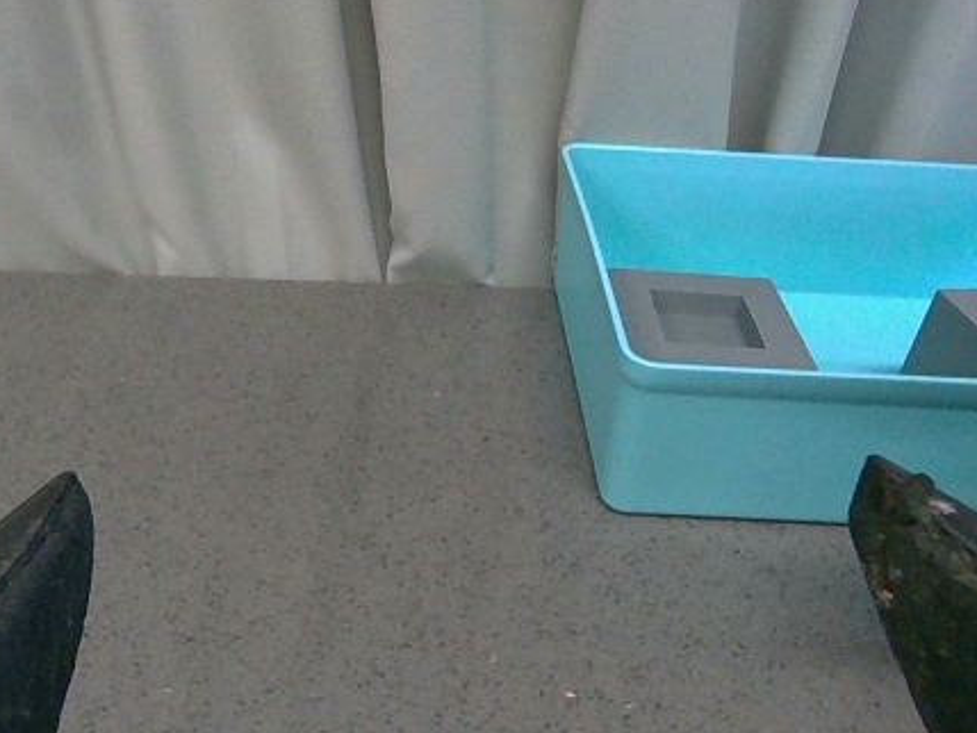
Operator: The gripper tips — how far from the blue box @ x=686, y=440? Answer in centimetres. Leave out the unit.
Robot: 35.3
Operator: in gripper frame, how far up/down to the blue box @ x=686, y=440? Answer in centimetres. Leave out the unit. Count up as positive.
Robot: -19.1
